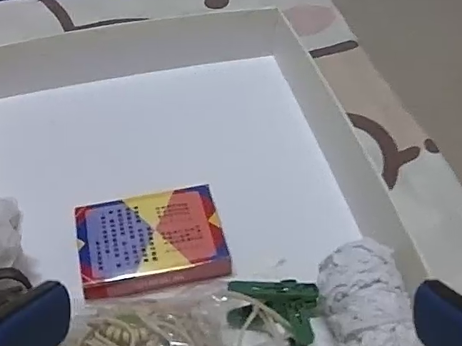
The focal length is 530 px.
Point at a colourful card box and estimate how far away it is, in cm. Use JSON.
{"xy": [151, 241], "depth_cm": 31.5}
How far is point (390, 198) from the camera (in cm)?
30.9
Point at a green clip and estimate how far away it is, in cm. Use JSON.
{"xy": [285, 312], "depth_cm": 28.6}
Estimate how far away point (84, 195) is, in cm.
36.3
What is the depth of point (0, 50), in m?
0.404
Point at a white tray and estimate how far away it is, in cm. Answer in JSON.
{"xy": [121, 44], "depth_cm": 43.5}
